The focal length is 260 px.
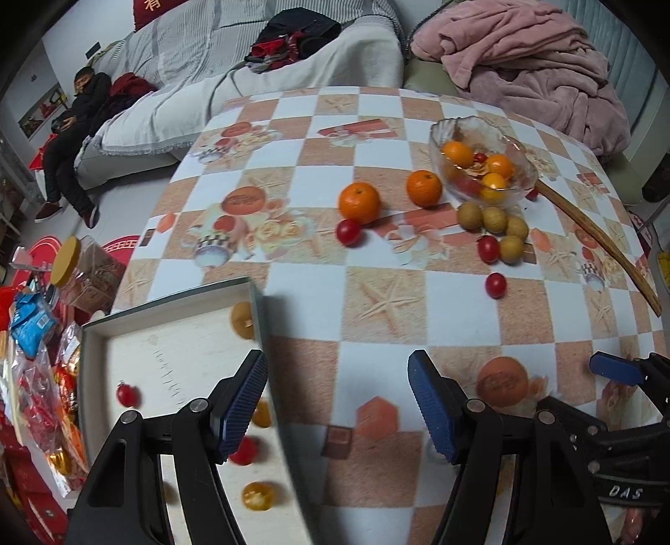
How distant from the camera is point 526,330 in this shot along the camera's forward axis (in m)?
0.179

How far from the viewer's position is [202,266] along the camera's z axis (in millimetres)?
224

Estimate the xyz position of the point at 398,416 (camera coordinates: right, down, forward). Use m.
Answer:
(0.043, 0.091, 0.162)

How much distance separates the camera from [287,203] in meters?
0.248

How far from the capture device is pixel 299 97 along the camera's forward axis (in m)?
0.339

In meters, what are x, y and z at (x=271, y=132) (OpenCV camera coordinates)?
(-0.094, -0.219, 0.312)

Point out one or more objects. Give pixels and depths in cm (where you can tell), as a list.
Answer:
- white tray (138, 356): 18.2 cm
- long wooden stick (604, 239)
- seated person (80, 126)
- jar (80, 273)

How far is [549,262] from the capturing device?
0.204 metres

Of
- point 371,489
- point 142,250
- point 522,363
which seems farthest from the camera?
point 142,250

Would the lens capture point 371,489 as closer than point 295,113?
Yes

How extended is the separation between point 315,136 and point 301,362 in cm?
27.6

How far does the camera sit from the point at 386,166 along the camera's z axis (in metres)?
0.264

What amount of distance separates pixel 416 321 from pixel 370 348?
4.1 cm

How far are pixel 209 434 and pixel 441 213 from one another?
250mm

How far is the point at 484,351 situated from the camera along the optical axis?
0.176 meters

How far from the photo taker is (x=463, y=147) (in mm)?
230

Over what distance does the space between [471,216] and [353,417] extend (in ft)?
0.643
